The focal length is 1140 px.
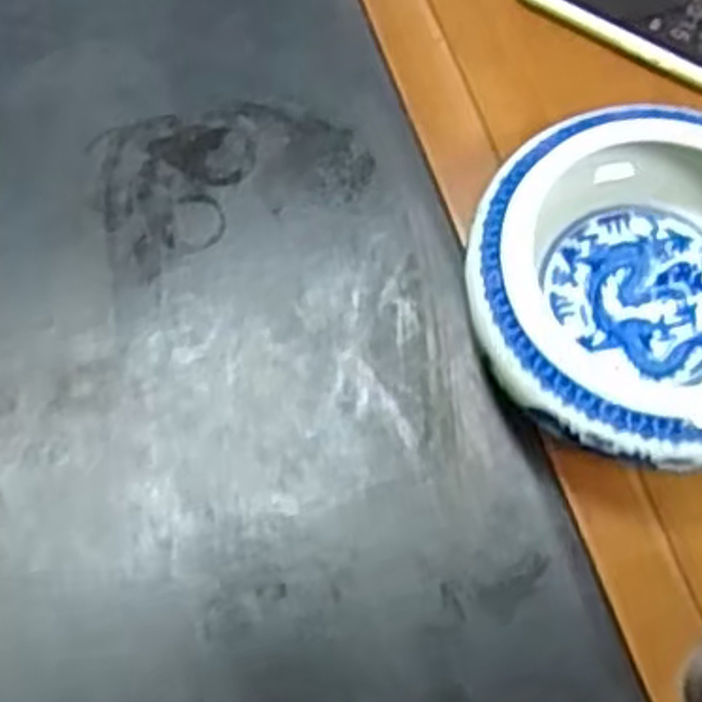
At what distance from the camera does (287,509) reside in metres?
0.609

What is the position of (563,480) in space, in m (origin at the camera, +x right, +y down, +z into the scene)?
(0.110, 0.066, 0.589)

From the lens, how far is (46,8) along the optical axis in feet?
2.328

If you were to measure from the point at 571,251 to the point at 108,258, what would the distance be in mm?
261

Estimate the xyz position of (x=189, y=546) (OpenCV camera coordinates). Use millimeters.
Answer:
(-80, 97, 603)

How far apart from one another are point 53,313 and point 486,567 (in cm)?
27.4

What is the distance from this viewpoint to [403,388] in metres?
0.621

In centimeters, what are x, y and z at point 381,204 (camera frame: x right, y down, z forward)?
(1.7, -8.5, 65.7)

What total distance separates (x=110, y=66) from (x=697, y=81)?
1.171 feet

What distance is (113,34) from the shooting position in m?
0.706

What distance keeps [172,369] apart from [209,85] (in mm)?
182

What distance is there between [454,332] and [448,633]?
156mm

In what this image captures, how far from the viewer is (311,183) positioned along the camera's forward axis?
0.667 metres

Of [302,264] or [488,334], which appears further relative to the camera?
[302,264]

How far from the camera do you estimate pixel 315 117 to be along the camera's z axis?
684mm

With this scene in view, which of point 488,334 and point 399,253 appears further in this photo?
point 399,253

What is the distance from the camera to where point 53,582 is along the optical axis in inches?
23.45

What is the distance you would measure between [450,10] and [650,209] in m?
0.189

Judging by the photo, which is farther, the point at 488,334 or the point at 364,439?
the point at 364,439

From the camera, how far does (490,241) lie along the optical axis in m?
0.574

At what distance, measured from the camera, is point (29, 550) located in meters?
0.602
